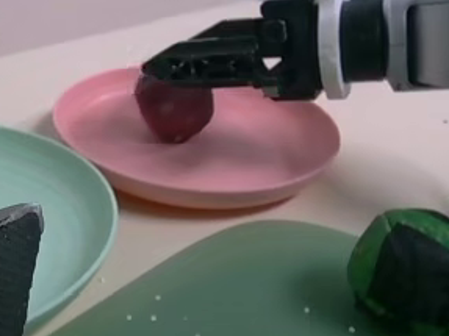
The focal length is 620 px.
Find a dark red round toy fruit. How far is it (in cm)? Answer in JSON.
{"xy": [176, 113], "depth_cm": 39.9}
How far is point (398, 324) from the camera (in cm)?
28.3
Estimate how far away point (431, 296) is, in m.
0.255
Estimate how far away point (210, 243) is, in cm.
32.6
